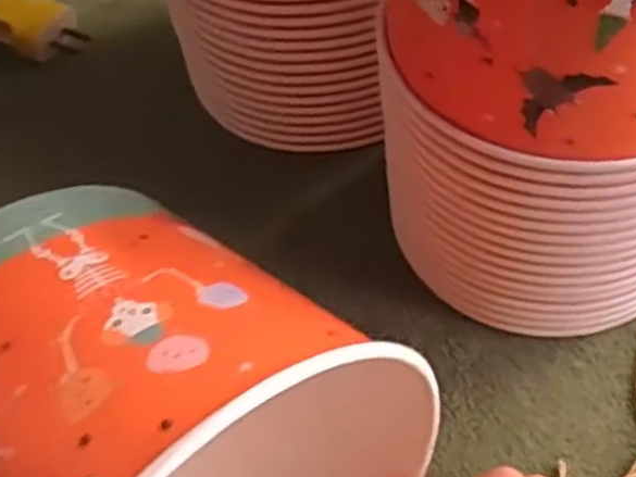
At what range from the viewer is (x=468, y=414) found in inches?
15.56

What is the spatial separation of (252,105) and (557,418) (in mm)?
234

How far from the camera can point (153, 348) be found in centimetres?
26.6

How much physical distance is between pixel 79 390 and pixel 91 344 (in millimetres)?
15

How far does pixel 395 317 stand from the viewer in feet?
1.387

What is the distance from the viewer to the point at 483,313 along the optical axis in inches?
16.43

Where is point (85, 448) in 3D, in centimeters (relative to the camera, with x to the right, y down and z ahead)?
(-5.7, 5.3, 24.7)

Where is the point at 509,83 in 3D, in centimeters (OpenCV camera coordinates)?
(6.8, -5.5, 29.6)

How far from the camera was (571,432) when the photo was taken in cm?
38.5

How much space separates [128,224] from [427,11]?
0.425 ft

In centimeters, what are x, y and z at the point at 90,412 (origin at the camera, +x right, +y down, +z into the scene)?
(-5.8, 4.5, 25.3)

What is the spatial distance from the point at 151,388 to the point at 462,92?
14.8cm

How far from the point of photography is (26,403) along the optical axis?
0.859 ft

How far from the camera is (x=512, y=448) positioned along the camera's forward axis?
0.385 metres

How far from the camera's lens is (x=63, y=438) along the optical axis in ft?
0.822

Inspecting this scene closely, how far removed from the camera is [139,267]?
295 mm
